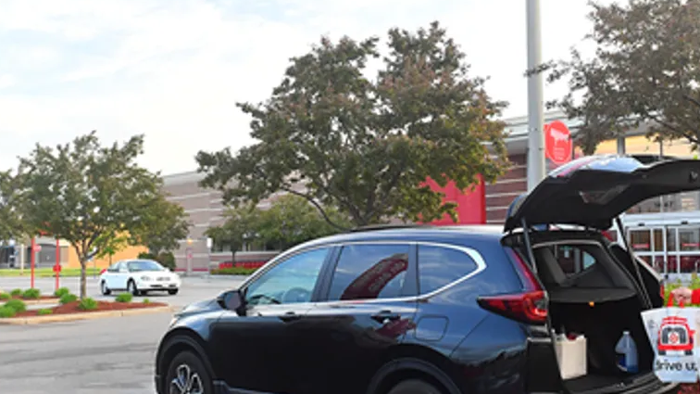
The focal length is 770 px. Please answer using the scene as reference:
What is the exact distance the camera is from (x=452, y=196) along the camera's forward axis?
125ft

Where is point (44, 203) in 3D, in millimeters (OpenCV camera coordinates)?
(-8698, 193, 22003)

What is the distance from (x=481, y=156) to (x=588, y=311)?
42.2 feet

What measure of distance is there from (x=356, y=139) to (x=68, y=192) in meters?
9.84

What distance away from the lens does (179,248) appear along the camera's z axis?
72.5 metres

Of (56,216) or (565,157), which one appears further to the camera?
(56,216)

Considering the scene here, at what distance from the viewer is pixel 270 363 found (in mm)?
5843

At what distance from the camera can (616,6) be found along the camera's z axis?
879cm

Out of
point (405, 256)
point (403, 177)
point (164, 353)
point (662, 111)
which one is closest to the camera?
point (405, 256)

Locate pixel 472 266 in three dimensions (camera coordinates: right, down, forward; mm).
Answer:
(775, 440, 4850)

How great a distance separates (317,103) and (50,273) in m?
59.2

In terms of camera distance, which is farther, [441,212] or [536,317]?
[441,212]

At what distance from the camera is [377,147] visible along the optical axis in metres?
16.5

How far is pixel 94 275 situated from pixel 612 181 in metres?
66.0

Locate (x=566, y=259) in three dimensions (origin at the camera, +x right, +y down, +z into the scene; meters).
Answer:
(1.50, 0.43, 5.34)

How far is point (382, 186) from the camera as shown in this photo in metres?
18.0

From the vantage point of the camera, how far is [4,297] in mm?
27538

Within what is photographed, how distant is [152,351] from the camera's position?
13.2 meters

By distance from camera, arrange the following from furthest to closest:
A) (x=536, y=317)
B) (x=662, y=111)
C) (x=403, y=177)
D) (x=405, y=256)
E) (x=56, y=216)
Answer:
(x=56, y=216), (x=403, y=177), (x=662, y=111), (x=405, y=256), (x=536, y=317)

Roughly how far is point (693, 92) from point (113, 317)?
17118 mm

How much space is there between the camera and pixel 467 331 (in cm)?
462

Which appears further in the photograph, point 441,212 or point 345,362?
point 441,212

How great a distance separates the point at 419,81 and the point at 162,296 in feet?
60.5
